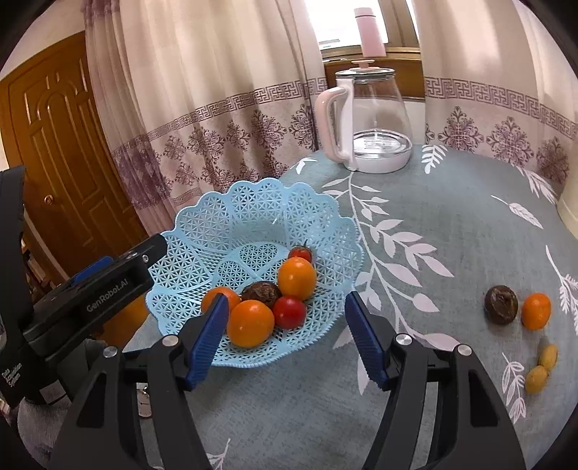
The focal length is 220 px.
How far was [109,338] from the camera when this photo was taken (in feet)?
3.46

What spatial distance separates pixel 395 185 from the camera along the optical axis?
1.071ft

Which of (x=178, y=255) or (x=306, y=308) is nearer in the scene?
(x=306, y=308)

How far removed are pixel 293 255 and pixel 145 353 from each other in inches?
6.86

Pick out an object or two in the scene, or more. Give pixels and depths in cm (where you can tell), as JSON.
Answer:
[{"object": "grey-blue tablecloth", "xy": [451, 224], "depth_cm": 23.4}, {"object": "pink flask", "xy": [368, 32]}, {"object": "glass kettle", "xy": [372, 119]}, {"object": "light blue plastic basket", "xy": [252, 206], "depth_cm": 28.4}]

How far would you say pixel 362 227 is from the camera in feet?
0.89

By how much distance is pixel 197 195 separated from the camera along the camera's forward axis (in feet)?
3.75

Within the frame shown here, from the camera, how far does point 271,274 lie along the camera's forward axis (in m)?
0.24

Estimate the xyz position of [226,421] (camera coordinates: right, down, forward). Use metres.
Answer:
(-0.050, 0.152, 0.133)

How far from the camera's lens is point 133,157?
1040mm

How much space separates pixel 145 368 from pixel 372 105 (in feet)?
1.41

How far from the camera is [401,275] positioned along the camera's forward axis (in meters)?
0.21

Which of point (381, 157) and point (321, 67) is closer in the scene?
point (381, 157)

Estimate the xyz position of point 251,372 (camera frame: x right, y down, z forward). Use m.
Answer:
(-0.031, 0.117, 0.167)

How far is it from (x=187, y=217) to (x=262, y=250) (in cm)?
10.3

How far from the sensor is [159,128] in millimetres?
892

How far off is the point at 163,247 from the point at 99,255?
5.505ft

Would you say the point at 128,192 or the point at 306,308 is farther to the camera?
the point at 128,192
